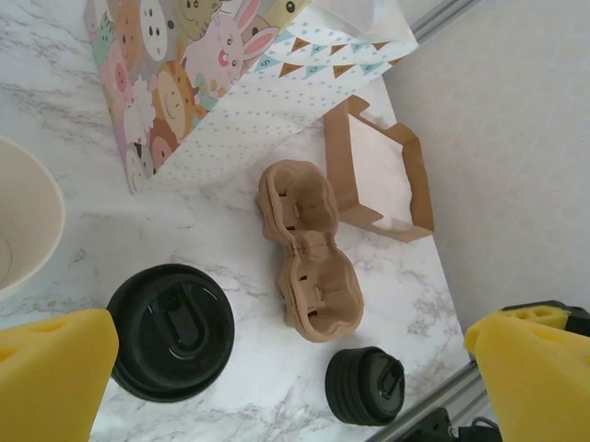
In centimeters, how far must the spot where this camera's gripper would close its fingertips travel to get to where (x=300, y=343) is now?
36.5

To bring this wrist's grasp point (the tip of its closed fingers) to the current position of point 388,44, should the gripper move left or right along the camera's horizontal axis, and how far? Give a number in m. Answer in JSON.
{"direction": "right", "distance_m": 0.061}

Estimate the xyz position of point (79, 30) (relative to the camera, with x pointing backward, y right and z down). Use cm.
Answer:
(-37.7, -22.6, -19.9)

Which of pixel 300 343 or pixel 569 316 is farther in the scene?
pixel 300 343

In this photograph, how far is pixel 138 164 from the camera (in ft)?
1.108

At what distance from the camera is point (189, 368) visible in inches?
8.85

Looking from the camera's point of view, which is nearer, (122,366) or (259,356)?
(122,366)

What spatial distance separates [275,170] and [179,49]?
18.7cm

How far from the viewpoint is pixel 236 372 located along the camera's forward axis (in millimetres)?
375

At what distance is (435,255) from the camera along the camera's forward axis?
72.7 cm

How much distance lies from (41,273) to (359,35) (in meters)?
0.300

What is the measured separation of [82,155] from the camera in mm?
340

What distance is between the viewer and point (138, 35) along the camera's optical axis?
29.1cm

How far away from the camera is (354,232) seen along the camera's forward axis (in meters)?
0.575

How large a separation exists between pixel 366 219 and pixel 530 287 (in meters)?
0.379

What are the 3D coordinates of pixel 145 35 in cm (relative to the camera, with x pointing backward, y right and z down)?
(-28.3, -11.7, -14.6)

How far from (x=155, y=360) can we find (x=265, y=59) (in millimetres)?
189

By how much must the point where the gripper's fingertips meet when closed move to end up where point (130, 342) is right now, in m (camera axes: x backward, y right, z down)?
(-0.111, -0.095, 0.041)

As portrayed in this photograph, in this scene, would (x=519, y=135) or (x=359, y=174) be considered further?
(x=519, y=135)

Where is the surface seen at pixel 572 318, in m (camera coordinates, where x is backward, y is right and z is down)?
(-0.226, 0.176, 0.063)

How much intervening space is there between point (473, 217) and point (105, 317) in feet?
2.574

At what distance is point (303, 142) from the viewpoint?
562 millimetres

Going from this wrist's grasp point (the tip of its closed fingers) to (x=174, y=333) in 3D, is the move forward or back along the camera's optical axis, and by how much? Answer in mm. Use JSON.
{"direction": "forward", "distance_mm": 129}

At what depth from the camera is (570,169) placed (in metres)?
0.628

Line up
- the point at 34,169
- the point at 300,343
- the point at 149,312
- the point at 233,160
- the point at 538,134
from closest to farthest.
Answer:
1. the point at 34,169
2. the point at 149,312
3. the point at 233,160
4. the point at 300,343
5. the point at 538,134

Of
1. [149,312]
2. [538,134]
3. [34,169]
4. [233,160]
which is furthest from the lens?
[538,134]

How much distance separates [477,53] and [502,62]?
0.056 m
